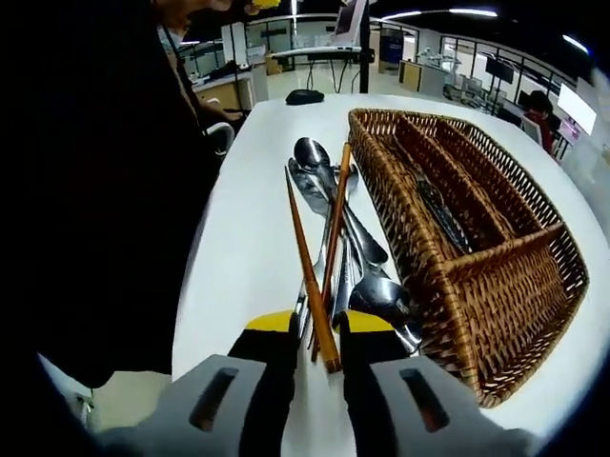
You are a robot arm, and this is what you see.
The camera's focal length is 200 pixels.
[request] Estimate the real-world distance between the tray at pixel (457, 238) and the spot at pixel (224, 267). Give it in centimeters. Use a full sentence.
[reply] The estimated distance from the spot at pixel (224, 267) to the tray at pixel (457, 238) is 21.6 cm.
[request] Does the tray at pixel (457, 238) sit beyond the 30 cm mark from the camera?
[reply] no
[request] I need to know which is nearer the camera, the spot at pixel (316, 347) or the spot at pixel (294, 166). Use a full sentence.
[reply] Of the spot at pixel (316, 347) and the spot at pixel (294, 166), the one in front from the camera's view is the spot at pixel (316, 347).
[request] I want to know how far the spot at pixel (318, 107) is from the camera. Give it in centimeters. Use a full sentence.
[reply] The camera sees the spot at pixel (318, 107) at a depth of 42.2 cm.
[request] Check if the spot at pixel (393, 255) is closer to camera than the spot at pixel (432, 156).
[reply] yes
